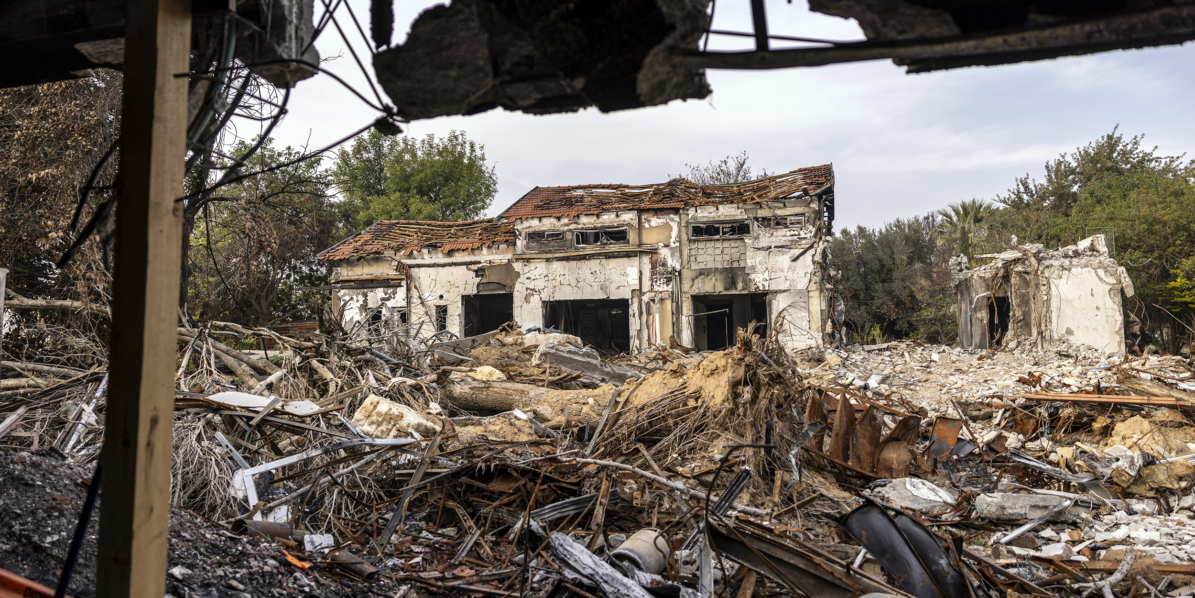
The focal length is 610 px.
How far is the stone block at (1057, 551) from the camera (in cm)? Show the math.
Edge pixels: (1040, 551), (1076, 554)
Real span ≈ 26.1 cm
Span in pixels = √((1076 - 1040)² + (554 - 551)²) = 36 px
Depth = focal length · real span / span in pixels = 610 · 26.1 / 36 = 442.2 cm
